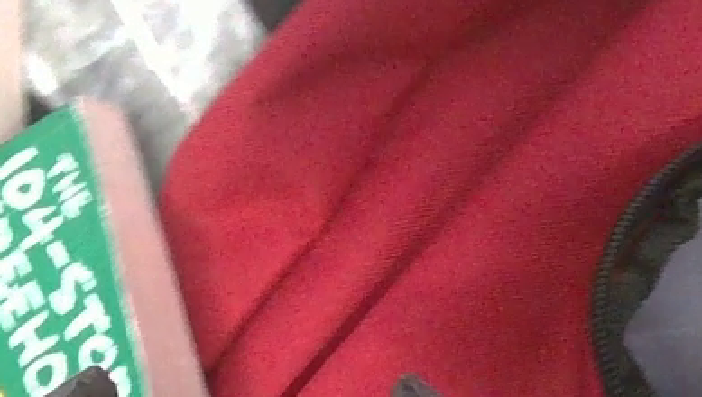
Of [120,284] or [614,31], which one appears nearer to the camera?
[614,31]

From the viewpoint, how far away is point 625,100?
18.3cm

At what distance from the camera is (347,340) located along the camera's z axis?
20.2cm

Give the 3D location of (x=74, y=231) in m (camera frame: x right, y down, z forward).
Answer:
(-0.081, 0.010, 0.224)

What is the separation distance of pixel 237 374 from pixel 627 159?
120 mm

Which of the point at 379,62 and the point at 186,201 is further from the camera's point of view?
the point at 186,201

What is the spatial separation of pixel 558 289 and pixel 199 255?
0.104 meters

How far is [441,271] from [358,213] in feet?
0.107

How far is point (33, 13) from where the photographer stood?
0.871ft

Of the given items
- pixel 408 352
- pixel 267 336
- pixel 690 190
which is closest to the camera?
pixel 690 190

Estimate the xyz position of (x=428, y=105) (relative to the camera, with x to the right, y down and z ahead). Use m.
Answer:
(0.020, -0.023, 0.208)

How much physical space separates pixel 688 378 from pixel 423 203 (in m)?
0.075

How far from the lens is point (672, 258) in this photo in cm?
18.4

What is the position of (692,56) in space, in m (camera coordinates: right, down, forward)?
(0.073, -0.030, 0.178)

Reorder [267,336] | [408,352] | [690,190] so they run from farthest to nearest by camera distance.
[267,336], [408,352], [690,190]

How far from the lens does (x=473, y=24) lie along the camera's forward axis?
0.635 ft

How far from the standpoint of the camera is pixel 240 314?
227 millimetres

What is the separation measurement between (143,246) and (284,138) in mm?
56

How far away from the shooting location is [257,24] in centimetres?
24.6

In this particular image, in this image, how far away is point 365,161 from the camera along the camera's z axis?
0.704ft

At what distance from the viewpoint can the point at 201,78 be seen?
0.252 meters

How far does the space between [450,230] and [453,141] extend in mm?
25

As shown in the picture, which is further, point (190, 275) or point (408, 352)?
point (190, 275)
